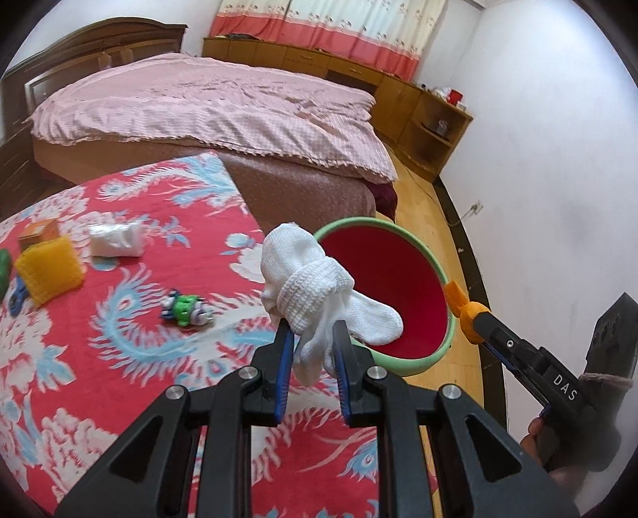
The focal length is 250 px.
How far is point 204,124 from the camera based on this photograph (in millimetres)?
593

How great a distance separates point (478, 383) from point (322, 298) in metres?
1.17

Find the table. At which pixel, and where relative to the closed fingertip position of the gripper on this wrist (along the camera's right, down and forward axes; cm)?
(119, 358), offset (-16.5, 4.5, 1.4)

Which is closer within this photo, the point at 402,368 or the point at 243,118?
the point at 402,368

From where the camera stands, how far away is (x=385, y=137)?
2.39 meters

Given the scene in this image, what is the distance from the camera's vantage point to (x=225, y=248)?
25.3cm

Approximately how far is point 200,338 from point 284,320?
0.12m

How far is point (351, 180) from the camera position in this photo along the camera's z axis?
24.98 inches

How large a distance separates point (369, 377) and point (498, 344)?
5.16 inches

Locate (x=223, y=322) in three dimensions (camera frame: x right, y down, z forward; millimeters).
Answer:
(-81, 52, 200)

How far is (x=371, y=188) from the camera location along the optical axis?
0.67 m

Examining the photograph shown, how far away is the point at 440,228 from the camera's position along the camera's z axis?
1597mm

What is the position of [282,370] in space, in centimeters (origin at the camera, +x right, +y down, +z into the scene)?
(-1.2, 3.8, 8.2)

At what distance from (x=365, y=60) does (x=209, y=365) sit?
3298 mm

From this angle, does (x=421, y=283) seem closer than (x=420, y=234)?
Yes

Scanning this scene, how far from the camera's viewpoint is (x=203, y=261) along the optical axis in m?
0.23

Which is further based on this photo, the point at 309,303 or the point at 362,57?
the point at 362,57

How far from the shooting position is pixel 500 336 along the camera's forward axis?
136 mm
